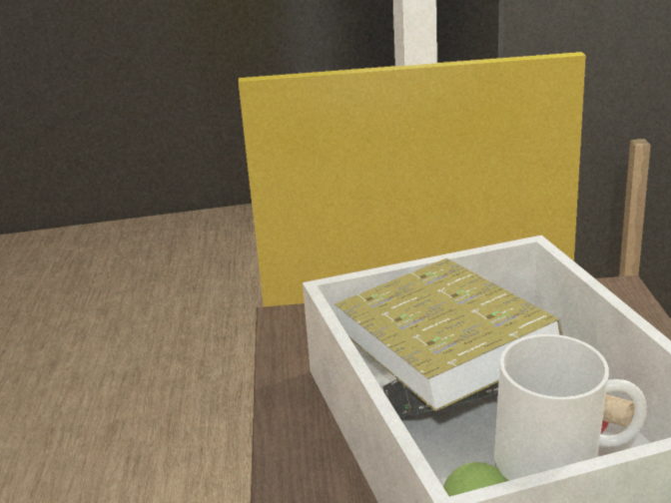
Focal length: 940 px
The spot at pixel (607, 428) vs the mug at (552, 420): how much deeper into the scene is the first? 209 millimeters
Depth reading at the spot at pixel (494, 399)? 1037 millimeters
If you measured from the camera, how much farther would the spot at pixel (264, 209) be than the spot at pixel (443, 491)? 807 millimeters
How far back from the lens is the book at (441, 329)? 919 millimeters
